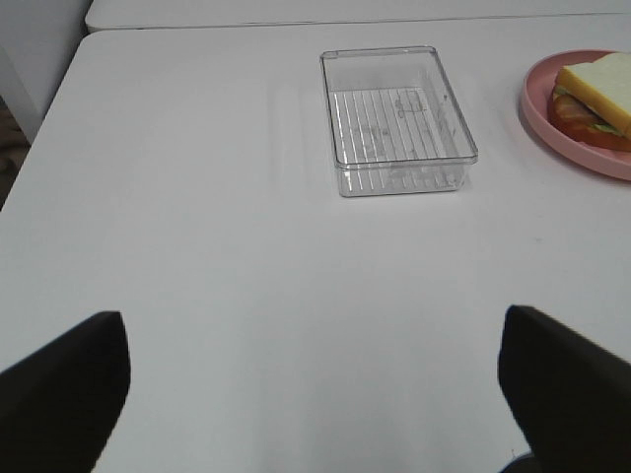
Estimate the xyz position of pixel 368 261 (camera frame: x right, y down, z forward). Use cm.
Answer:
(4.9, 4.2, 43.2)

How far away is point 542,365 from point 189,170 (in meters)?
0.447

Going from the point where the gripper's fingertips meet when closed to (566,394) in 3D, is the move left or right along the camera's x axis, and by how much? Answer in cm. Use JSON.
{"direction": "right", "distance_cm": 4.9}

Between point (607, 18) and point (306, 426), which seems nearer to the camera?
point (306, 426)

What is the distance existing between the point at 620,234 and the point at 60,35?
2.216ft

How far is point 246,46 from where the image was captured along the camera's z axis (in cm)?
65.7

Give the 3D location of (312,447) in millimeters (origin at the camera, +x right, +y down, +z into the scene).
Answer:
(-1, 158, 331)

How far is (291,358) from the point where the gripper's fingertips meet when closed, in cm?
26.5

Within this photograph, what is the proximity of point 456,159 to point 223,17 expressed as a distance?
0.432 meters

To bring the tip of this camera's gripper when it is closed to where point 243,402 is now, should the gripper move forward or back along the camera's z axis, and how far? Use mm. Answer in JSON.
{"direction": "forward", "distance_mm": 231}

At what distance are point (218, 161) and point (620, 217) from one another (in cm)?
39.8

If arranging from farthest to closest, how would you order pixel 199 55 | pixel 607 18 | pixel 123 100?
1. pixel 607 18
2. pixel 199 55
3. pixel 123 100

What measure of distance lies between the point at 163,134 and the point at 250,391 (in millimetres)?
312

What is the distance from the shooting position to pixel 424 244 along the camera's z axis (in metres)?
0.444

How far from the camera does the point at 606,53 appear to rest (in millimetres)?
591

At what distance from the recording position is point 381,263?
43.0 centimetres

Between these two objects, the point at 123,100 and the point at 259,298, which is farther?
the point at 123,100

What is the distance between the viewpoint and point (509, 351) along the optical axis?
117mm

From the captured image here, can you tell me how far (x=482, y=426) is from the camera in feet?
1.118

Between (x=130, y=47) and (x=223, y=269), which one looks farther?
(x=130, y=47)

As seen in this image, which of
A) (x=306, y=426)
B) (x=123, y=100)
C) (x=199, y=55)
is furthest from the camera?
(x=199, y=55)

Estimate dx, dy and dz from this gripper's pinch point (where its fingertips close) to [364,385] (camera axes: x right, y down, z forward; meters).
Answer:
(0.037, 0.094, 0.238)

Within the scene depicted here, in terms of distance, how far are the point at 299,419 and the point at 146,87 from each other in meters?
0.439

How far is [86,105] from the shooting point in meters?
0.575

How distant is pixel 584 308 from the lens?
0.400m

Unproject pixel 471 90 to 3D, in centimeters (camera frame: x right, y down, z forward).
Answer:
(19.2, -15.2, 59.4)

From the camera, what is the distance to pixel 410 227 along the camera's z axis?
45.8 cm
